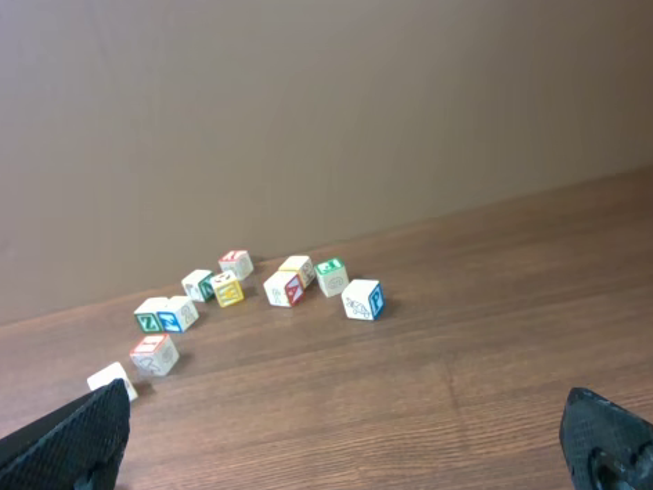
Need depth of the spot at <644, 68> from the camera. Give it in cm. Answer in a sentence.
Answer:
By my estimate, the spot at <644, 68> is 54.8 centimetres from the camera.
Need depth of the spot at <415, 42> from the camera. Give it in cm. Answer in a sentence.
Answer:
By my estimate, the spot at <415, 42> is 53.5 centimetres from the camera.
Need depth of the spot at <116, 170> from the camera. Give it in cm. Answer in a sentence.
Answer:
By my estimate, the spot at <116, 170> is 59.9 centimetres from the camera.
